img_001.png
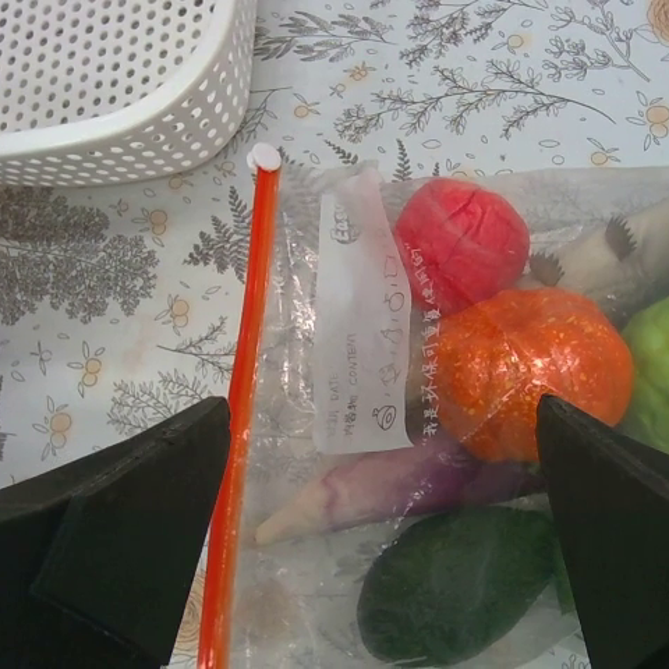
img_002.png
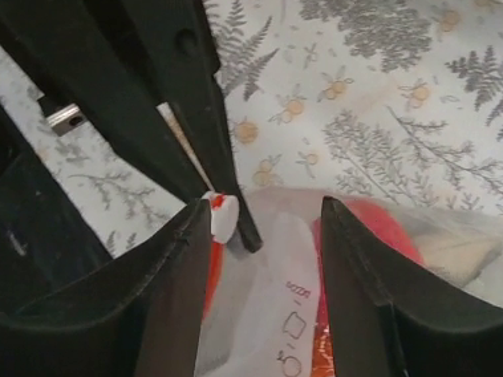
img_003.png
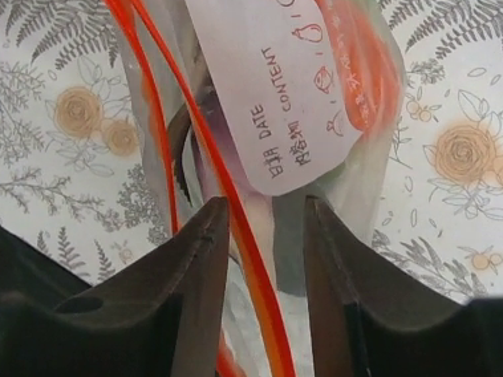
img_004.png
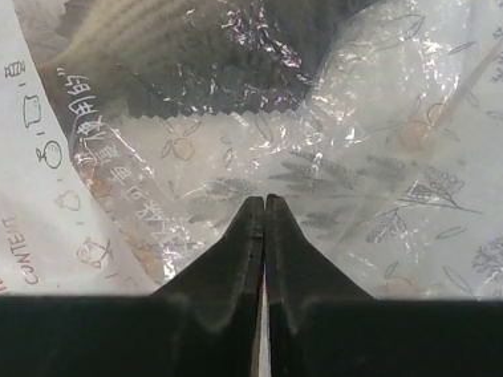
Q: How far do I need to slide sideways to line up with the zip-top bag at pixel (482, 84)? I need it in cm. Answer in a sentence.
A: The horizontal offset in the image from the tool tip to the zip-top bag at pixel (482, 84) is 7.2 cm to the right.
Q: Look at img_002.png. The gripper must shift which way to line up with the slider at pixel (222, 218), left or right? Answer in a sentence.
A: Horizontally, the slider at pixel (222, 218) is offset from the gripper to the left.
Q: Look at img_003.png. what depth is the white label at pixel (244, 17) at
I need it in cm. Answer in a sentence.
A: The white label at pixel (244, 17) lies at roughly 15.0 cm from the camera.
